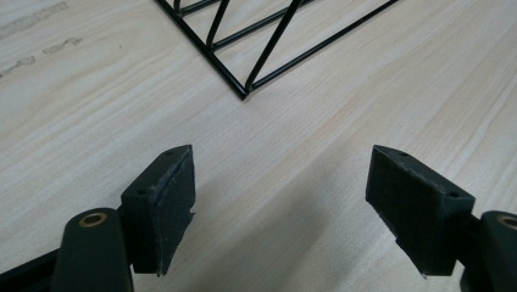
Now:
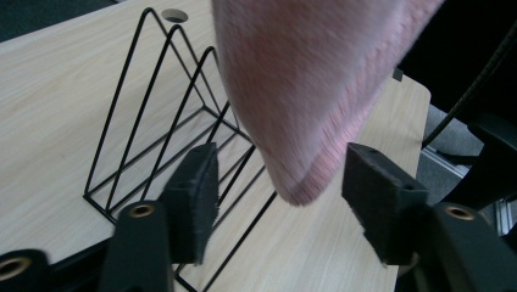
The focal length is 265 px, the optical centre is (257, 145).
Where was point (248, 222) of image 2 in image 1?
[345, 21]
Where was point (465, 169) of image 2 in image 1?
out of view
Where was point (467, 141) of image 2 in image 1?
out of view
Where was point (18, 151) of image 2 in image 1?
out of view
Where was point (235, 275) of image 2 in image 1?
[312, 85]
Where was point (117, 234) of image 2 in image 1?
on the gripper
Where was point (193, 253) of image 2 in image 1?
on the gripper
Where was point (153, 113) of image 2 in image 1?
out of view
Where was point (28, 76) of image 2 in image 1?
out of view
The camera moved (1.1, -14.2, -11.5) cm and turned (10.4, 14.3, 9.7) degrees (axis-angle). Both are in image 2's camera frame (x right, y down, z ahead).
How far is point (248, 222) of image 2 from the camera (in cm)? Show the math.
Match in image 1: (345, 21)
Lens distortion: small
With the camera's turn undone = (345, 21) rotated by (-10.4, -14.3, -9.7) degrees = (257, 73)
Parallax in y = 73 - 222 = -149 px
Pixels from centre = 73 - 145 = -72 px
Depth = (focal length · move down - pixels from centre · move ahead) / parallax = (265 · (-14.2) - (-72) · (-11.5)) / (-149) = (-3763 - 828) / (-149) = -4591 / (-149) = 30.8 cm
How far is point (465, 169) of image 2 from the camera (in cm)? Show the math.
Match in image 1: out of view, so can't triangulate
Depth ≈ 139.5 cm
